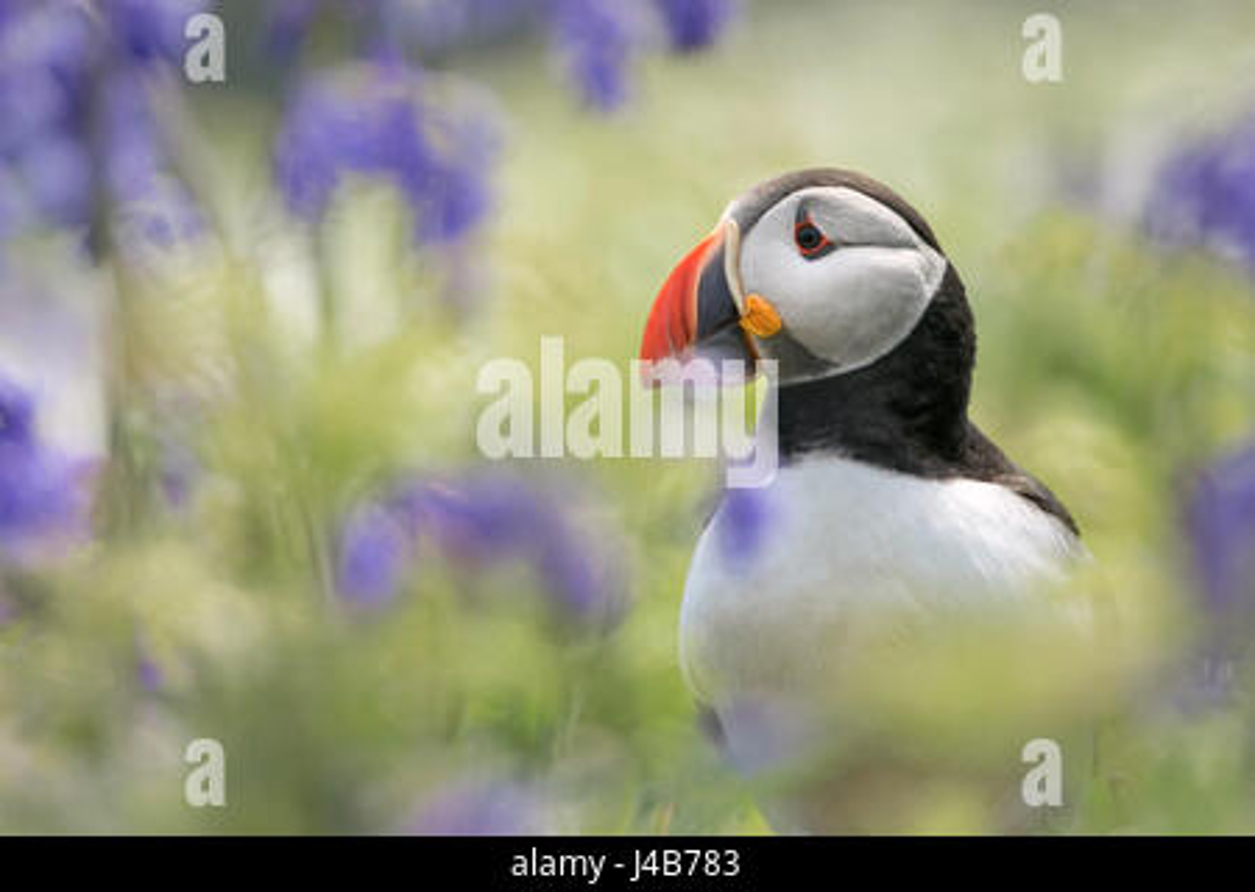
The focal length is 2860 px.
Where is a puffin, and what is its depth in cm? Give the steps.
Pixel: (843, 464)
Edges: (843, 174), (843, 826)
Size in pixels = 826 - 174 = 652 px
True size ≈ 18.0 cm
Distance from the camera = focal length · true size / size in pixels = 2860 · 18.0 / 652 = 79.0 cm
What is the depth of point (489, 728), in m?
0.69
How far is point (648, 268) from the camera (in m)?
0.91
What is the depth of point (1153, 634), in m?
0.59
